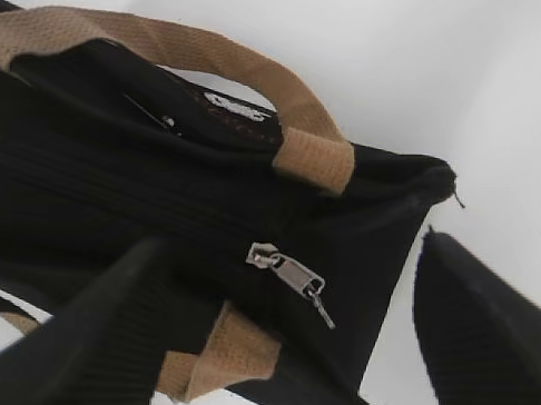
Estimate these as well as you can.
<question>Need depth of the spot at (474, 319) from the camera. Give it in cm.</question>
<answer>8.9 centimetres</answer>
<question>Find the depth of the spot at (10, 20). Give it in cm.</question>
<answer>20.0 centimetres</answer>
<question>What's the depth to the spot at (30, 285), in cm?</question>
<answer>20.5 centimetres</answer>
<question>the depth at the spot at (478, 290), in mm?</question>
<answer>92 millimetres</answer>
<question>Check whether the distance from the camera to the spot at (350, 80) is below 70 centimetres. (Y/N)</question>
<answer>Y</answer>
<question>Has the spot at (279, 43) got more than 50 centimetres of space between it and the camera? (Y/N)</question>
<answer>N</answer>
